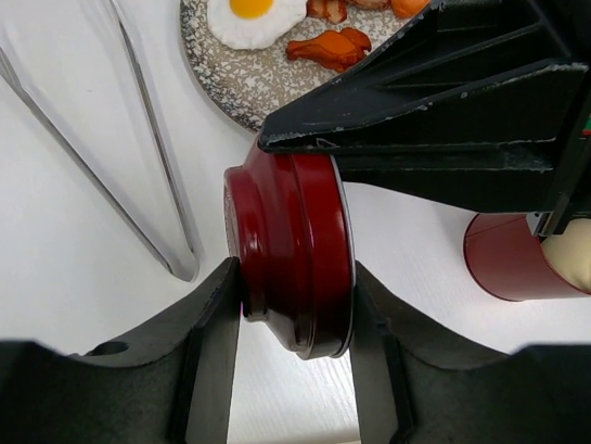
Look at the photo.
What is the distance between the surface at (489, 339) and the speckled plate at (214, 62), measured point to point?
33.2 cm
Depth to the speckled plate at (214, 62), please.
36.6 cm
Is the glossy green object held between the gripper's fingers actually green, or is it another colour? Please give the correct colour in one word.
Red
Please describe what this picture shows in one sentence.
Black gripper fingers hold a shiny dark red dish above a white surface, with metal tongs, a speckled plate of food and a red container holding a pale rounded object nearby.
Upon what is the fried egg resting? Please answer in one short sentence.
The fried egg is resting on a speckled plate.
